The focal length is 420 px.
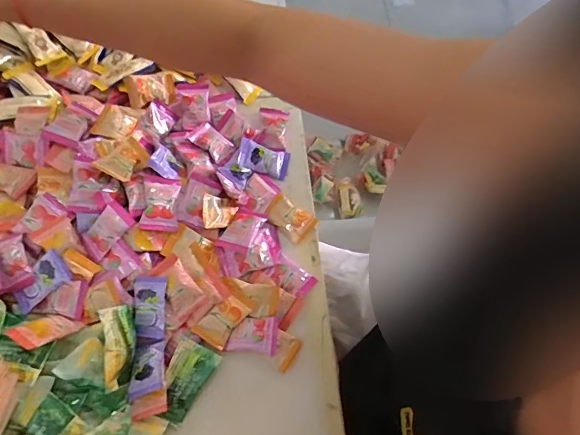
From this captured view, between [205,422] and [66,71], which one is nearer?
[205,422]

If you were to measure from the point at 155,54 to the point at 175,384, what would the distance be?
292 mm

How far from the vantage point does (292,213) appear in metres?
0.450

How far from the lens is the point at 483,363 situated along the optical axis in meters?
0.550

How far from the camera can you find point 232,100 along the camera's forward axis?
496mm

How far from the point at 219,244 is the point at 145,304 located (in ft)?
0.289

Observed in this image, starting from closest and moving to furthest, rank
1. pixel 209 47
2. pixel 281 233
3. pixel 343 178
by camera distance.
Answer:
pixel 209 47 → pixel 281 233 → pixel 343 178

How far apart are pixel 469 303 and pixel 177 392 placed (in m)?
0.361

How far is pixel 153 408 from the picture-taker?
14.54 inches

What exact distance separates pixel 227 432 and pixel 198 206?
213mm

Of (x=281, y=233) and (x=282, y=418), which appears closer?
(x=282, y=418)

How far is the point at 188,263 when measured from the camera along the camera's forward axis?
0.404m

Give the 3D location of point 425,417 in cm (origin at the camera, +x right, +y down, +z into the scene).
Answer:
(17.7, 26.2, 55.7)

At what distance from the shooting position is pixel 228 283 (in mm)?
410

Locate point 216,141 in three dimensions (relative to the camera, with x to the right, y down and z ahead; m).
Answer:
(-0.081, -0.083, 0.468)

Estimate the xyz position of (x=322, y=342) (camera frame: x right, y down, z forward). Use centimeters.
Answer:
(3.2, 12.3, 41.7)

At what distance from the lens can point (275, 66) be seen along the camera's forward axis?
1.142 ft

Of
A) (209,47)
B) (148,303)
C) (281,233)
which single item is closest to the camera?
(209,47)

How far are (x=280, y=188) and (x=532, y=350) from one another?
1.203 ft

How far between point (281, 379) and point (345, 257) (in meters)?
0.294

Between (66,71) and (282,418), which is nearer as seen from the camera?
(282,418)

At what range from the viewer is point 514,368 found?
1.754ft

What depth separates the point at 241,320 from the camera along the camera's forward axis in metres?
0.407
